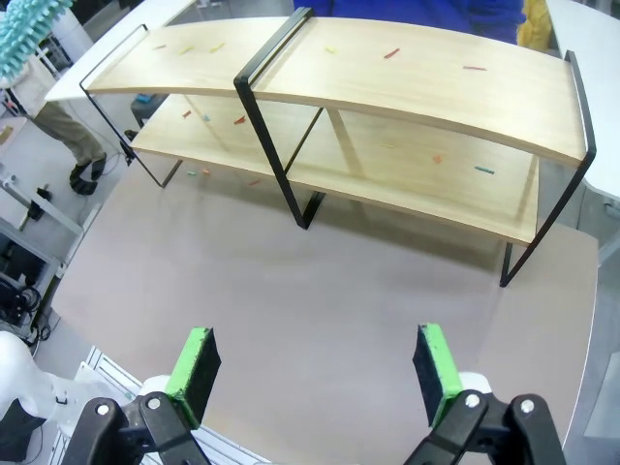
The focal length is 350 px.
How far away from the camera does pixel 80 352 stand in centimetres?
164.4

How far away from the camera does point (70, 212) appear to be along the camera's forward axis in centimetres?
218.8

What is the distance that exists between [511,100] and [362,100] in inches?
6.62

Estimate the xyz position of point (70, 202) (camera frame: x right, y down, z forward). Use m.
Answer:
(-1.868, -0.281, 2.244)

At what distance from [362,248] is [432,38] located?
1.272 ft

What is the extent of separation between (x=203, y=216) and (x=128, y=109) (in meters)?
2.084

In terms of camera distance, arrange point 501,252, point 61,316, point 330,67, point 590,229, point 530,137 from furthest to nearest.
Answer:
1. point 590,229
2. point 61,316
3. point 501,252
4. point 330,67
5. point 530,137

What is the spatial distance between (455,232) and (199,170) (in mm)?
615

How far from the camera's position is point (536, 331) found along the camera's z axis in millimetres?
500

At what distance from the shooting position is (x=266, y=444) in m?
0.514

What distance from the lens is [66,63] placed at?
366.8 cm

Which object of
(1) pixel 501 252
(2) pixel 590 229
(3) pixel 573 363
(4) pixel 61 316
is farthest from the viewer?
(2) pixel 590 229

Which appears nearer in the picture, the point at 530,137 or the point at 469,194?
the point at 530,137

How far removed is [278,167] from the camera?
20.66 inches

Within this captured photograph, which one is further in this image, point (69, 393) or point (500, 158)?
point (69, 393)

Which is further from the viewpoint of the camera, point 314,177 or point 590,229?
point 590,229

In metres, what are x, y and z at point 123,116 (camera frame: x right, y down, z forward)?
(-1.399, -0.914, 2.231)

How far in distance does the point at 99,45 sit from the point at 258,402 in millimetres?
2119

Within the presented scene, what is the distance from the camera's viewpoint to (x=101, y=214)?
2.775 ft

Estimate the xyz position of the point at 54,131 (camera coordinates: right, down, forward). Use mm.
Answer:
(-1743, -734, 1834)

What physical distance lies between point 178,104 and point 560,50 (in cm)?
119.7

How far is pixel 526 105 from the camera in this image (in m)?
0.309

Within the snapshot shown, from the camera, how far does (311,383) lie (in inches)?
21.66
